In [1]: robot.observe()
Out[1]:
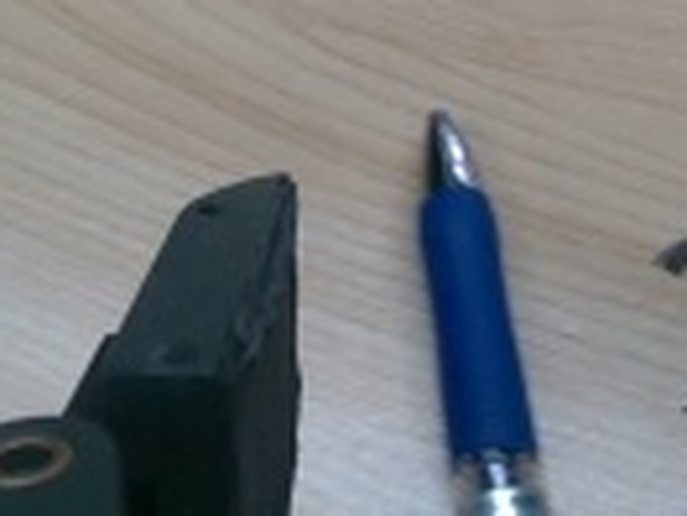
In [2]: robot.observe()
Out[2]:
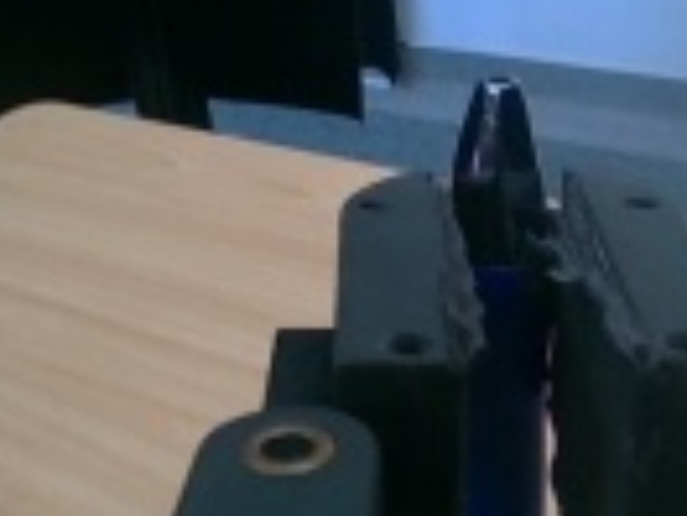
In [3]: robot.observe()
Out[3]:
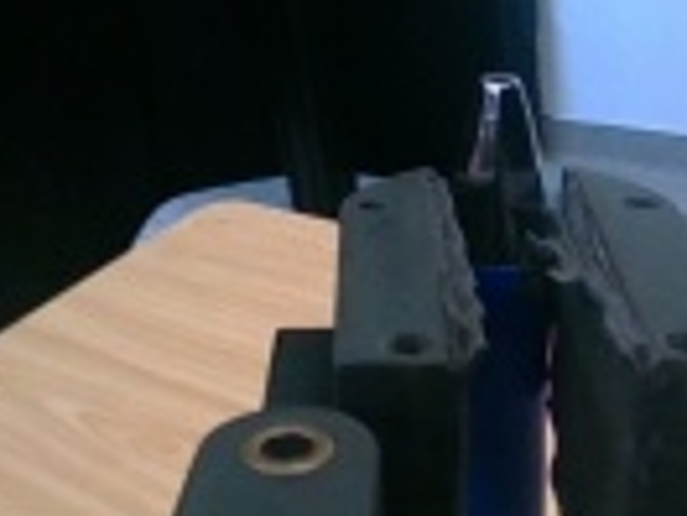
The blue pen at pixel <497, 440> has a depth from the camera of 10 cm.
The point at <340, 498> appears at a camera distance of 7 cm.
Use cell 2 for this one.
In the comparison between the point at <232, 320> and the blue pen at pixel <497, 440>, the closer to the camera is the blue pen at pixel <497, 440>.
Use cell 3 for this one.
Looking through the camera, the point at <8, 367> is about 61 cm away.
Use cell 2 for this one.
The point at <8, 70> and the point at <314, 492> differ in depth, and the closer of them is the point at <314, 492>.
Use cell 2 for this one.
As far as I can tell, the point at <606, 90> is 191 cm from the camera.
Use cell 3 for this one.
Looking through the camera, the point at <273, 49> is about 165 cm away.
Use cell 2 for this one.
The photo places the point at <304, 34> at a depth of 163 cm.
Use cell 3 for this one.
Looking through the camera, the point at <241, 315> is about 61 cm away.
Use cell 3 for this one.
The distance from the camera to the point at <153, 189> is 160 cm.
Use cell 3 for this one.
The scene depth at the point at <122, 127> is 154 cm.
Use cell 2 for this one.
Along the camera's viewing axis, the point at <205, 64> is 170 cm out.
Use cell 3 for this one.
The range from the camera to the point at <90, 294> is 66 cm.
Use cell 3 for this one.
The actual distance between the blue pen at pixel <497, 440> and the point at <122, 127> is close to 149 cm.
